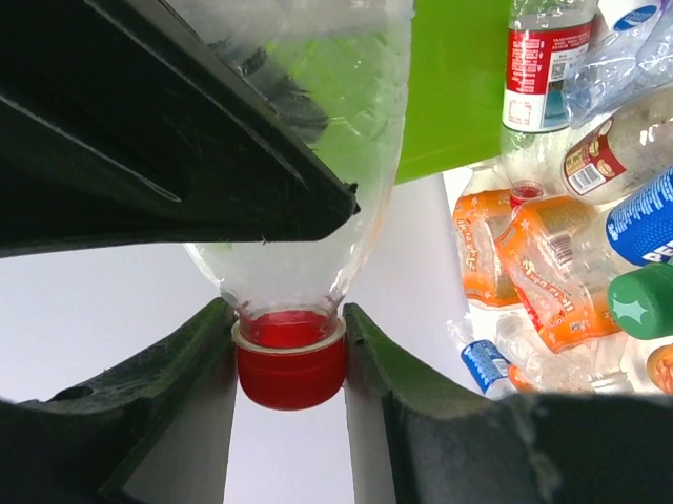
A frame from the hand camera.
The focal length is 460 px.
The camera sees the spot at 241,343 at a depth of 11.8 centimeters.
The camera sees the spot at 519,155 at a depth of 49.0 centimeters.
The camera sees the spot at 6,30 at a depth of 6.8 centimeters.
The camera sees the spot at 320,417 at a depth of 81.7 centimeters.
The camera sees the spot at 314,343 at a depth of 11.7 centimeters.
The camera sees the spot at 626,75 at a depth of 34.0 centimeters.
